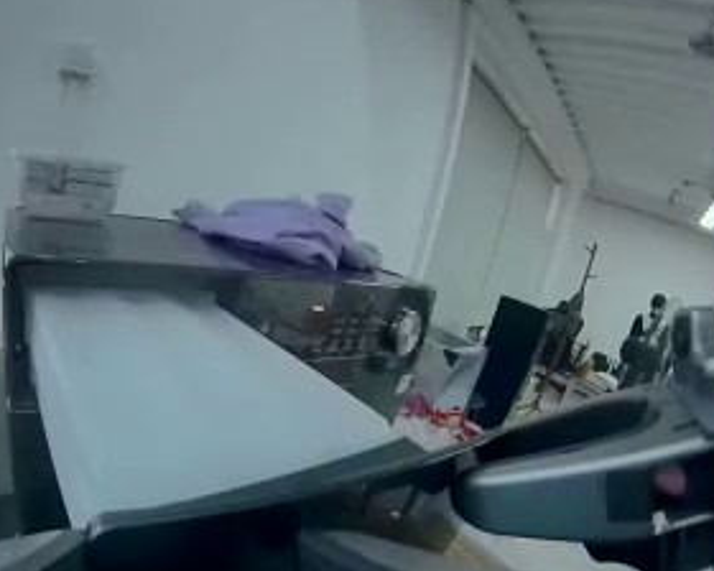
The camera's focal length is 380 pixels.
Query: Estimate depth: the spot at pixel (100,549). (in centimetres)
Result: 5.9
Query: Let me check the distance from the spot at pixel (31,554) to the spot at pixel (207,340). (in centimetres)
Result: 14.9
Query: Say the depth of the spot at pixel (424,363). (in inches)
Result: 74.2
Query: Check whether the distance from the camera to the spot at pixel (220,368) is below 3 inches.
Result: no
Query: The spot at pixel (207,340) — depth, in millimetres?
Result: 190
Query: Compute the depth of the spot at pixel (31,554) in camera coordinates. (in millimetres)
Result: 45
